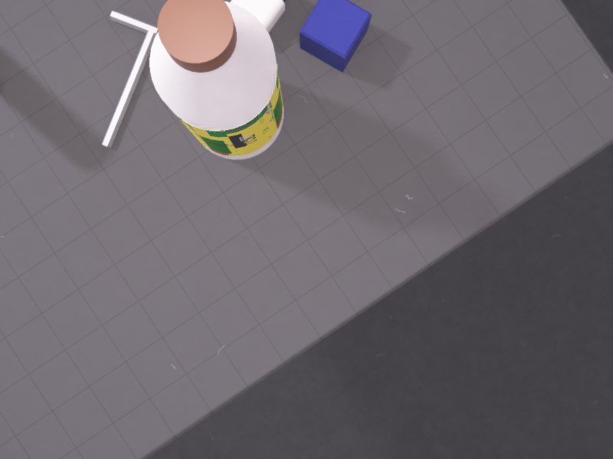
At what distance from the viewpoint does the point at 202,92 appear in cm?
28.7

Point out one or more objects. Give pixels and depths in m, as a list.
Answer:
- cube (334,31): 0.385 m
- hex key (133,73): 0.410 m

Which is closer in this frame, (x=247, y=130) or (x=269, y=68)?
(x=269, y=68)

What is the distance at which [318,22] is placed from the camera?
385 mm

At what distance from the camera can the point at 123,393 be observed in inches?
15.99

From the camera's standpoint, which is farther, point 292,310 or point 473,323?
point 473,323

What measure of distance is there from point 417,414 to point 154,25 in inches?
34.61

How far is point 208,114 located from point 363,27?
13.4 centimetres

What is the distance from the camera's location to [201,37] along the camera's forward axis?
260 millimetres

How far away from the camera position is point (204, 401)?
1.332 feet

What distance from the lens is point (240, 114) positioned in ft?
0.997

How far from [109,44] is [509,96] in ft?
0.835

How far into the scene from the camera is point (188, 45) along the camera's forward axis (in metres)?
0.259

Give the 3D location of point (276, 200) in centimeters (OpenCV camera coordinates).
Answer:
(-1.9, -1.8, 41.2)

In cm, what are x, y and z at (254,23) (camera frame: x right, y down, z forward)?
(-2.4, -9.4, 30.0)

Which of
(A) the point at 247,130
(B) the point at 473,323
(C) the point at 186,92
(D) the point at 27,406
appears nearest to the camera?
(C) the point at 186,92

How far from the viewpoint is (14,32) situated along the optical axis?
417mm

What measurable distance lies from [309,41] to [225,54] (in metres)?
0.139
